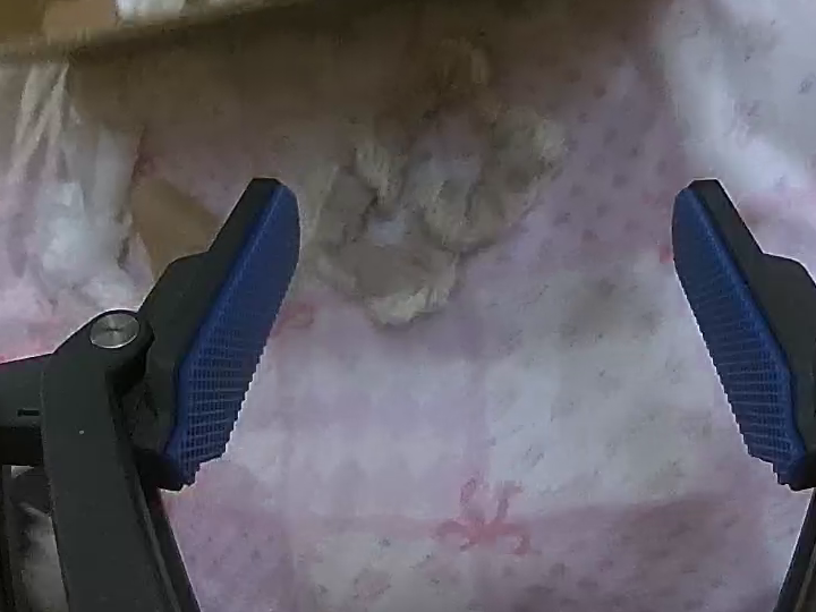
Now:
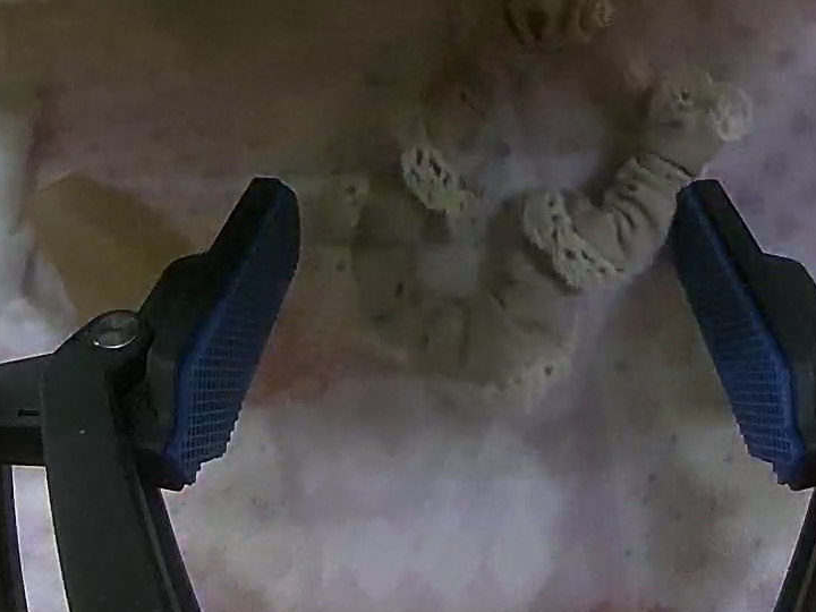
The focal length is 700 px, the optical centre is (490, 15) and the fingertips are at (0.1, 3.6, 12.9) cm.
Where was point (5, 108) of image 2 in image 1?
[119, 131]
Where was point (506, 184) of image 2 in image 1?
[427, 177]
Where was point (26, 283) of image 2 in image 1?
[121, 256]
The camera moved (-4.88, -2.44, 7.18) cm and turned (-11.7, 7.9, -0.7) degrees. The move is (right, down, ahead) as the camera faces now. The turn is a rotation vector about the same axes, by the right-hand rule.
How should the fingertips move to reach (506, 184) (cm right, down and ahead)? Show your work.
Match in image 1: (427, 177)
Lens distortion: small
With the camera's turn undone = (427, 177) rotated by (11.7, -7.9, 0.7) degrees = (329, 32)
Parallax in x = 329 - 506 = -177 px
Pixels from centre = 329 - 490 = -161 px
Depth = (focal length * move right - pixels from centre * move ahead) / parallax = (700 * (-4.88) - (-161) * 7.18) / (-177) = (-3416 - (-1155.98)) / (-177) = -2260.02 / (-177) = 12.8 cm
Right of the camera = (x - centre x) * depth / focal length = (506 - 490) * 12.8 / 700 = 0.3 cm
Down from the camera = (y - centre y) * depth / focal length = (184 - 15) * 12.8 / 700 = 3.1 cm
From the fingertips = (right, down, depth) - fingertips = (0.3, 3.1, 12.8) - (0.1, 3.6, 12.9) = (0.2, -0.5, -0.1) cm
Would closing now pinch that exact spot? yes
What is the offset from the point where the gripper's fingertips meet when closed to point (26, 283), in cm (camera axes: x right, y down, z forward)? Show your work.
Match in image 1: (121, 256)
Lens distortion: significant, but it mostly cancels in the depth
With the camera's turn undone = (121, 256) rotated by (11.7, -7.9, 0.7) degrees = (7, 113)
Parallax in y = 113 - 283 = -170 px
Pixels from centre = 113 - 15 = 98 px
Depth = (focal length * move down - pixels from centre * move ahead) / parallax = (700 * (-2.44) - 98 * 7.18) / (-170) = (-1708 - 703.64) / (-170) = -2411.64 / (-170) = 14.2 cm
Right of the camera ≈ -12.0 cm
Down from the camera ≈ 7.0 cm
From the fingertips = (right, down, depth) - fingertips = (-12.0, 7.0, 14.2) - (0.1, 3.6, 12.9) = (-12.1, 3.4, 1.3) cm
Would closing now pinch that exact spot? no
